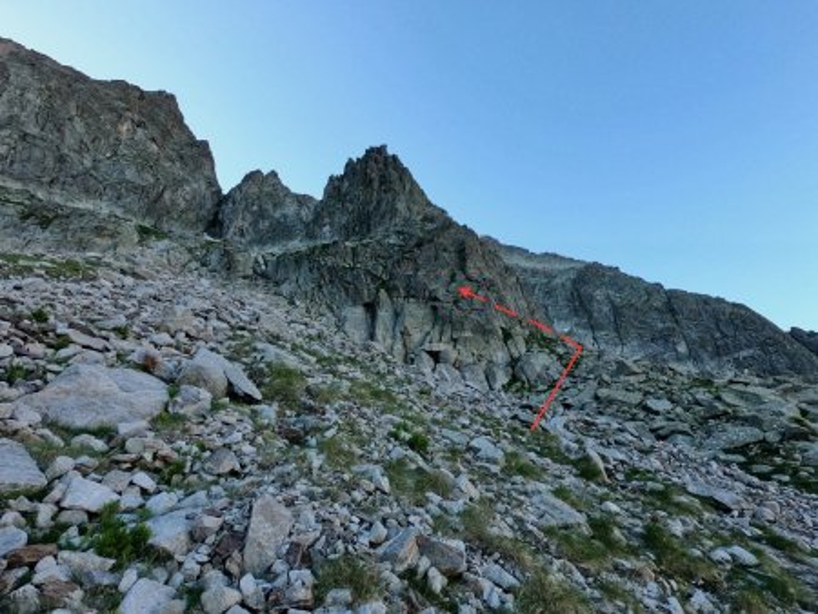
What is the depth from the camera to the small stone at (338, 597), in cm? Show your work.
Edge pixels: (324, 600), (353, 600)
Physical size across the line of sight ~ 35.4 cm
Size in the image = 353 - 324 = 29 px
Focal length ~ 480 px
Distance from the camera = focal length * physical size / size in the image = 480 * 35.4 / 29 = 585.9 cm
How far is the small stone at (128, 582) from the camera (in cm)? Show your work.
Edge pixels: (136, 568), (119, 591)
Physical size across the line of sight ~ 33.7 cm
Size in the image = sqrt((136 - 119)**2 + (591 - 568)**2) = 29 px
Distance from the camera = focal length * physical size / size in the image = 480 * 33.7 / 29 = 557.8 cm
